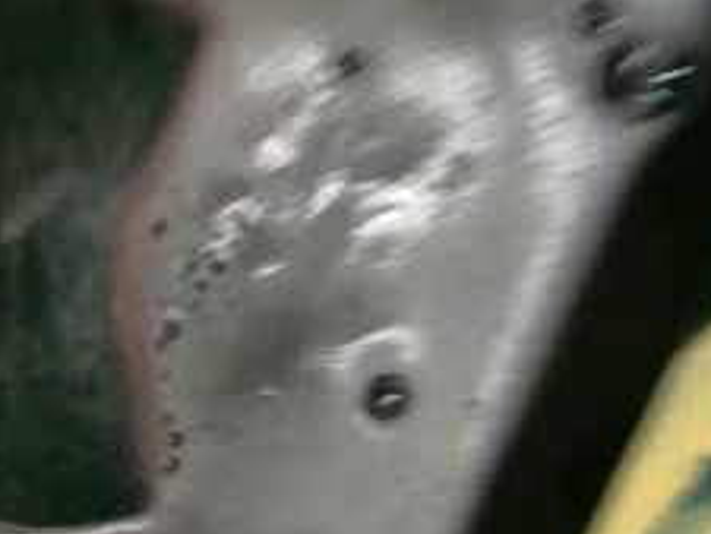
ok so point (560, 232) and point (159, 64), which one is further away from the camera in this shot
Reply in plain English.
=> point (560, 232)
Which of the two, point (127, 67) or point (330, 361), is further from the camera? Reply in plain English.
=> Point (330, 361), it's more distant.
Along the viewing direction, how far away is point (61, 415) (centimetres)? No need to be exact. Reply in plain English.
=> Roughly 16cm.
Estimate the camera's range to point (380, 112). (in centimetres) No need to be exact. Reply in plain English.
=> That's 19cm.
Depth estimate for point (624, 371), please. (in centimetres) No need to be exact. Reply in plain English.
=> Its depth is about 18cm.
